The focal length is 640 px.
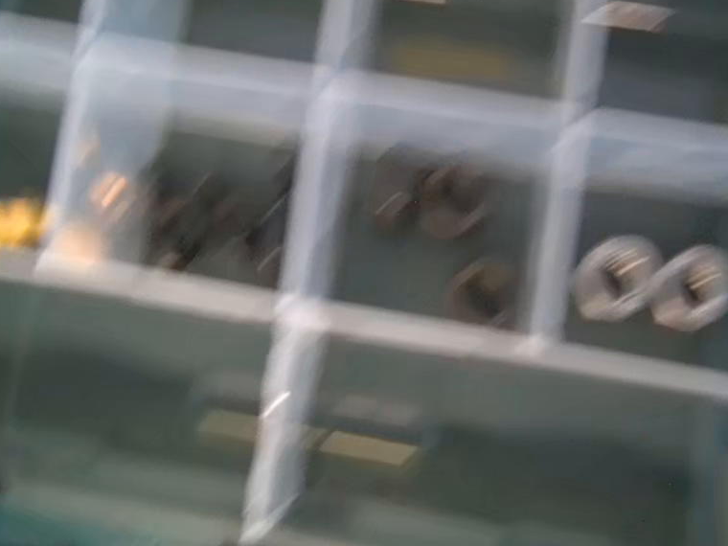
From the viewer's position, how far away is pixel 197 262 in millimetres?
244

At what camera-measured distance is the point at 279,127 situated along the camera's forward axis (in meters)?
0.243

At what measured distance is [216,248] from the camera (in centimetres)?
24.2

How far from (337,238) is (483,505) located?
105mm

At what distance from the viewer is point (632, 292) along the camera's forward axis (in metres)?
0.220

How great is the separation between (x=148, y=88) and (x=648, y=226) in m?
0.176

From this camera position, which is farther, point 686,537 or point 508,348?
point 686,537

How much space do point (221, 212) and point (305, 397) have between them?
0.071 metres

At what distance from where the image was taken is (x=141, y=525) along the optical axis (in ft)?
0.766

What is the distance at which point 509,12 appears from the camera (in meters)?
0.254

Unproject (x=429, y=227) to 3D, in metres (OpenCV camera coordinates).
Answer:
(0.024, -0.014, 0.232)

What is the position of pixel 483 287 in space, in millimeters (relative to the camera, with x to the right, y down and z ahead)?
(43, 6, 229)

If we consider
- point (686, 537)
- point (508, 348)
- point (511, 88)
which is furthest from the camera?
point (511, 88)

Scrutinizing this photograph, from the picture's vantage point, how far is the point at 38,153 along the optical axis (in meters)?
0.261

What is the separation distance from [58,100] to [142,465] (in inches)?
5.23

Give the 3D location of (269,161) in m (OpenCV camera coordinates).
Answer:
(-0.035, -0.037, 0.251)

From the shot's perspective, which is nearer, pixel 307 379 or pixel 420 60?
pixel 307 379

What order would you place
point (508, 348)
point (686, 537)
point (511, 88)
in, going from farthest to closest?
point (511, 88), point (686, 537), point (508, 348)

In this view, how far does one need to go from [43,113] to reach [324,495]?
17.3cm

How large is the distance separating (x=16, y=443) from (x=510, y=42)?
0.760 ft

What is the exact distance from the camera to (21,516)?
23.8cm

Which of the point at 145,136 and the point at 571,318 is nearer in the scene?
the point at 571,318

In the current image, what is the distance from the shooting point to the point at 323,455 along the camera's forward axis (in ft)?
0.758
